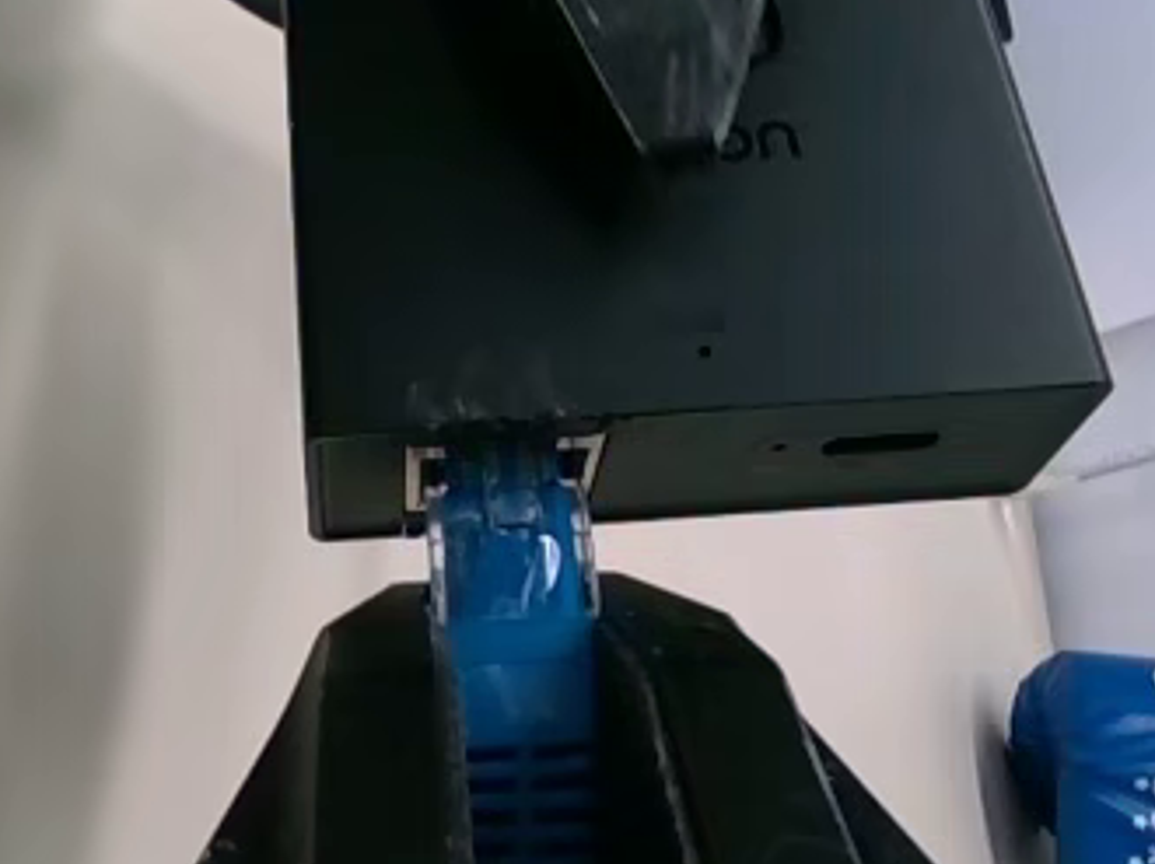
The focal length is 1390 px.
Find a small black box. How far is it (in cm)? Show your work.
Pixel: (827, 316)
Edges: (300, 246), (1048, 199)
Size in pixels = sqrt((1048 - 300)^2 + (246 - 199)^2) = 749 px
Actual size ≈ 5.9 cm
Depth = focal length * actual size / size in pixels = 1390 * 5.9 / 749 = 10.9 cm
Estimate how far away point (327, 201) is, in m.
0.108
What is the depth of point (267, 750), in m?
0.079
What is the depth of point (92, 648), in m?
0.195
